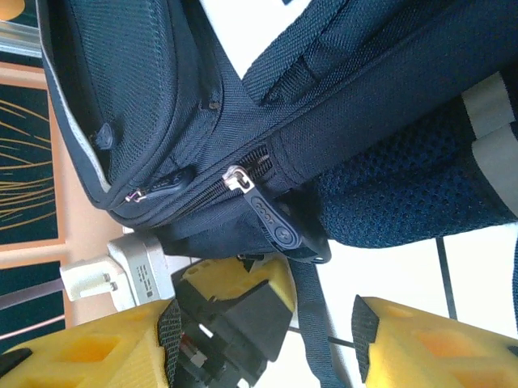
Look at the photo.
- Is the yellow-and-black block rightward of where the gripper currently is?
- Nope
- how far to strafe and how far to raise or lower to aim at the dark strap
- Right by 3.6cm and down by 11.8cm
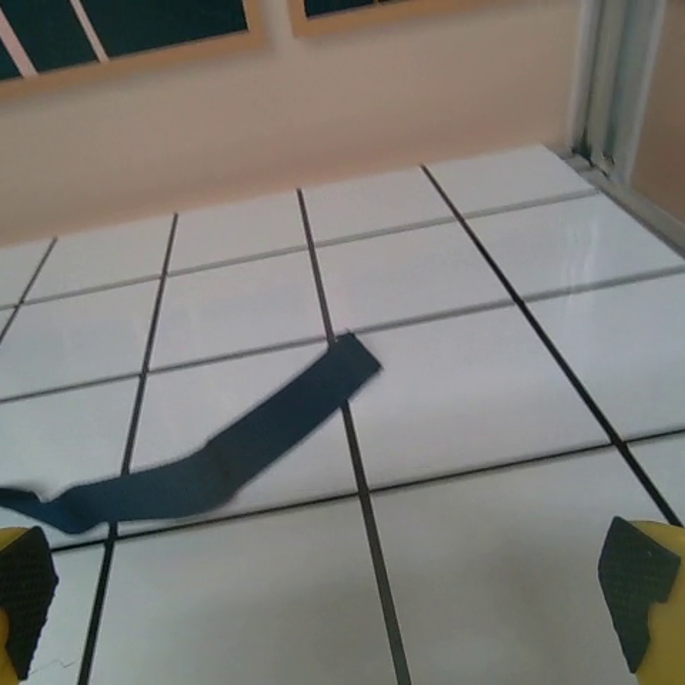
- Is the loose dark strap near (x=230, y=450) rightward of where the gripper currently is?
- Nope
